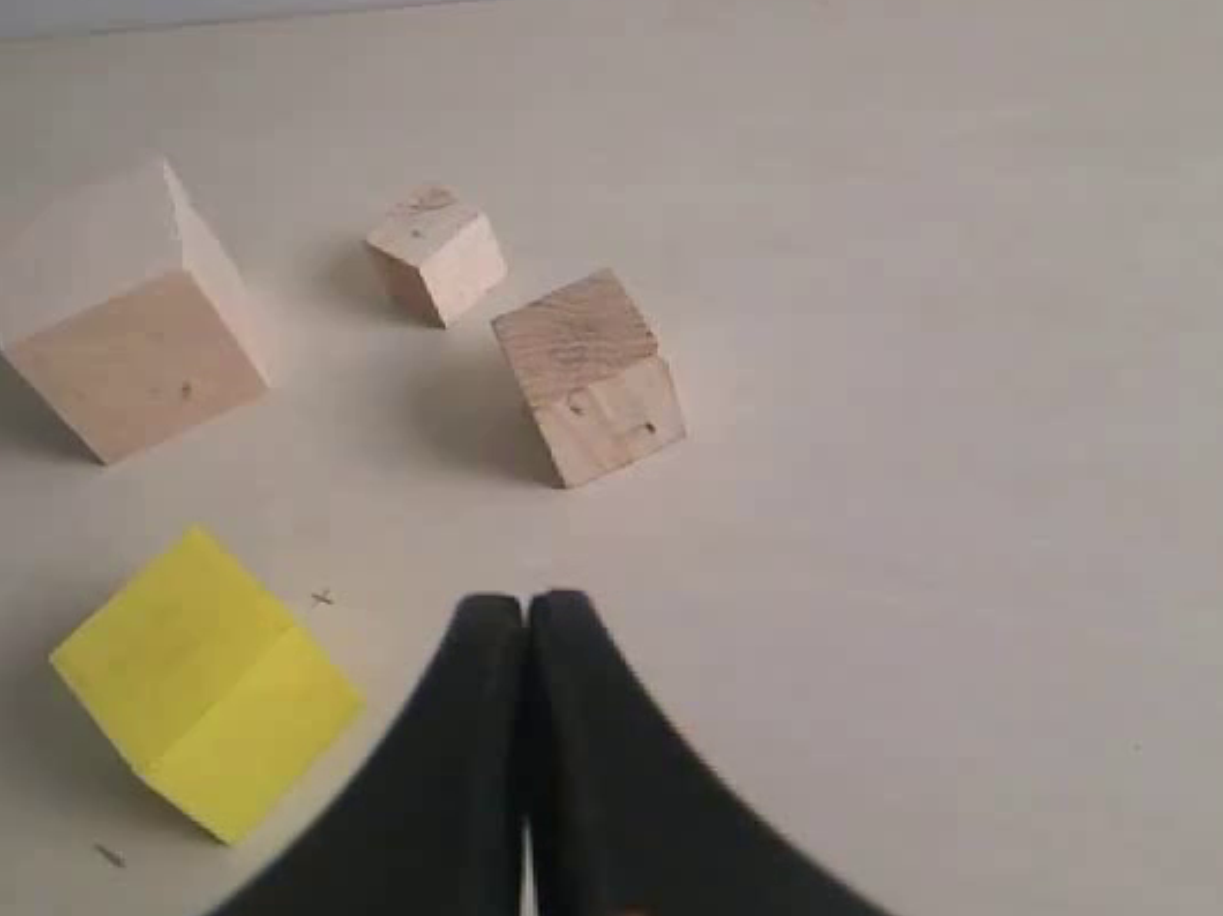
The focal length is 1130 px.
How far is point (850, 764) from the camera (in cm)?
32.9
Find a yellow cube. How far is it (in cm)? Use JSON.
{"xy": [194, 670], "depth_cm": 33.7}
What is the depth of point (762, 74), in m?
0.547
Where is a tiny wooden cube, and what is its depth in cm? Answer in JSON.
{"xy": [594, 377], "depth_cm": 38.3}
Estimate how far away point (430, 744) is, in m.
0.086
